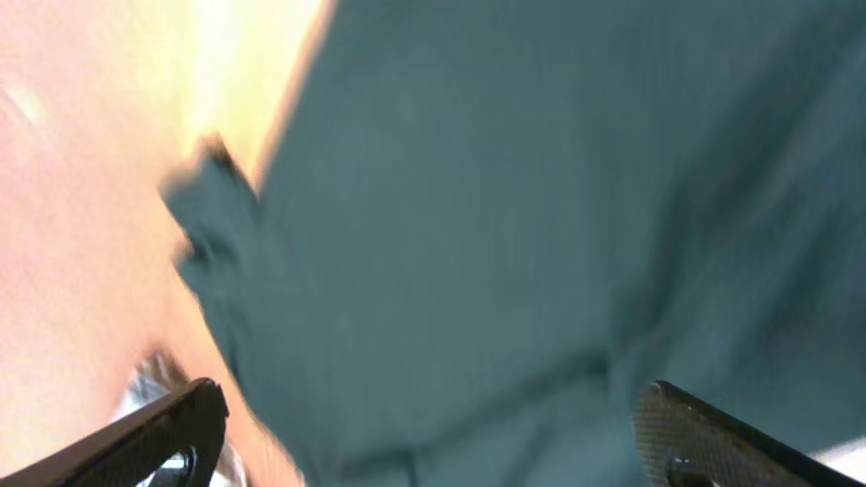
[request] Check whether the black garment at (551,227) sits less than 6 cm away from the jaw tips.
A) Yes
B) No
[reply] B)
